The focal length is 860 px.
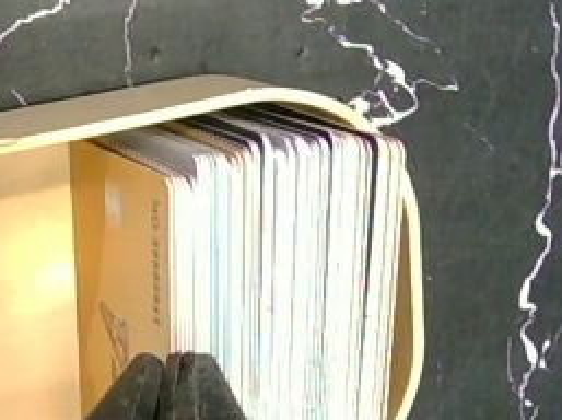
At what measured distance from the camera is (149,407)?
12.3 centimetres

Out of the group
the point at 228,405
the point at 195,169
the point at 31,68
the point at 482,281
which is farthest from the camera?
the point at 482,281

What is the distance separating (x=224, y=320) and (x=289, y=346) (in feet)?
0.053

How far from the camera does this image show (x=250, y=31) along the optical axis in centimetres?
21.3

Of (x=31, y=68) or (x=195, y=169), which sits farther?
(x=31, y=68)

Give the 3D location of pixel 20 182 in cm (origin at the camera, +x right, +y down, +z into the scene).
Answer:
(-6.0, -0.6, 19.3)

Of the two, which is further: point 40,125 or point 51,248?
point 51,248

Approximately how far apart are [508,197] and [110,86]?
0.404 feet

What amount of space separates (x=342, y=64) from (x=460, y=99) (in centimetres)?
3.8

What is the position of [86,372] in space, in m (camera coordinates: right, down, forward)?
(-0.048, 0.040, 0.207)

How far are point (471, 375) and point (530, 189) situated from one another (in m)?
0.060

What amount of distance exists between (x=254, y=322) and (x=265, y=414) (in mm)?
21

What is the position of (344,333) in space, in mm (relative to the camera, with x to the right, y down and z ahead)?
(13, 25, 176)

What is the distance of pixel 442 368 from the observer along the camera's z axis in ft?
0.868

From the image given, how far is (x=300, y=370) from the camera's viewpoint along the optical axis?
174 millimetres

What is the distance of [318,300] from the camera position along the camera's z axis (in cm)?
17.2

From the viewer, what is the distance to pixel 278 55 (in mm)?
218

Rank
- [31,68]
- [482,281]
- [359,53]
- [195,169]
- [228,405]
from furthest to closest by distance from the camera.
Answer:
[482,281] → [359,53] → [31,68] → [195,169] → [228,405]

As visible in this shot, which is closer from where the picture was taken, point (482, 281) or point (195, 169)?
point (195, 169)

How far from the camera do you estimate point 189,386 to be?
0.411ft

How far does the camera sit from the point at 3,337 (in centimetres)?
20.1

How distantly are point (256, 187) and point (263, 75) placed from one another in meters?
0.065

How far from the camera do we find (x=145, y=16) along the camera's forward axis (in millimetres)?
202
